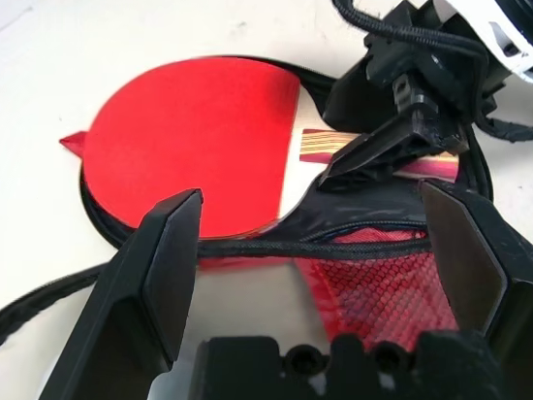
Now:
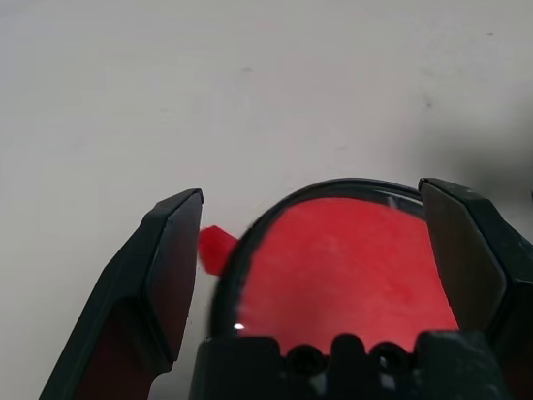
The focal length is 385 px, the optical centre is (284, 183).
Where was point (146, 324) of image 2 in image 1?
on the gripper
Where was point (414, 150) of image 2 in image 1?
hidden
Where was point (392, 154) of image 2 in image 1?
hidden
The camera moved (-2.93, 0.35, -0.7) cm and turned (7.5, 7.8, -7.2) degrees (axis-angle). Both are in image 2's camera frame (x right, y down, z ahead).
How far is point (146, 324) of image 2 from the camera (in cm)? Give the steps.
In image 1: it moves with the camera, so can't triangulate
Estimated depth ~ 8.0 cm
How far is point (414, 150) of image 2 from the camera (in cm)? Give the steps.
In image 1: hidden, so can't triangulate
Estimated depth ~ 32.6 cm
